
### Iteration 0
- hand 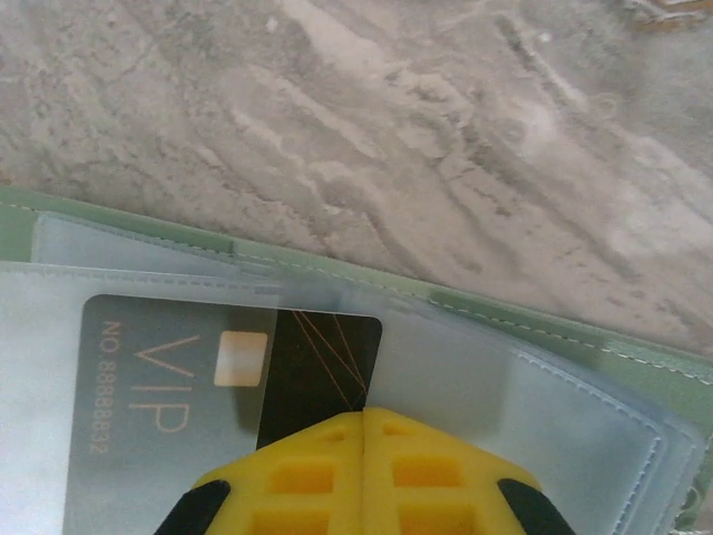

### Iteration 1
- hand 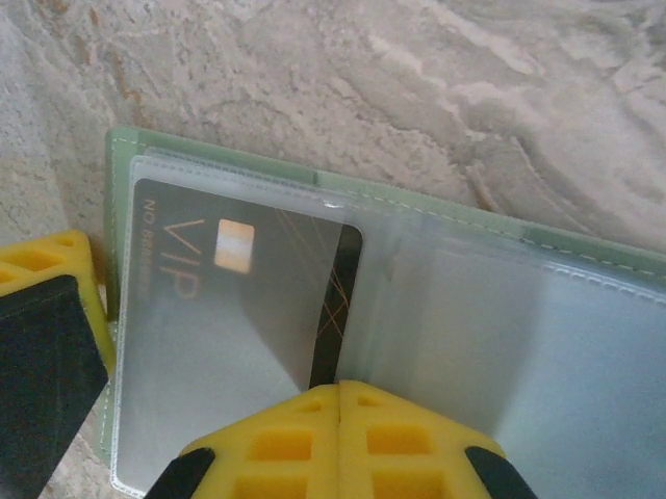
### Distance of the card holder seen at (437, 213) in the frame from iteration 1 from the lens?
8.2 cm or so.

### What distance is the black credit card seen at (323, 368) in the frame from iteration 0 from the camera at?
Maybe 9.2 cm.

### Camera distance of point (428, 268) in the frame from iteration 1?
Approximately 8.3 cm.

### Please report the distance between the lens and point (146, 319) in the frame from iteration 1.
Depth: 10.8 cm.

